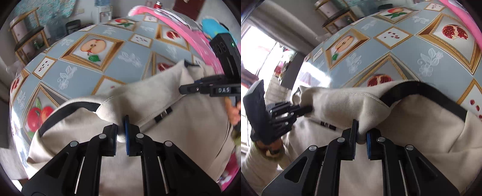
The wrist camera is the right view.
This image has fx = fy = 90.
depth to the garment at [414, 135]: 85 millimetres
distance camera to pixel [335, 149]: 63 millimetres
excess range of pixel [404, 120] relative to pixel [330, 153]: 36 millimetres
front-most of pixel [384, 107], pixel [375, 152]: Pixel [375, 152]
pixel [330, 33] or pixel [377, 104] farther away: Pixel [330, 33]
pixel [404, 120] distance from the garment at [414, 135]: 21 millimetres
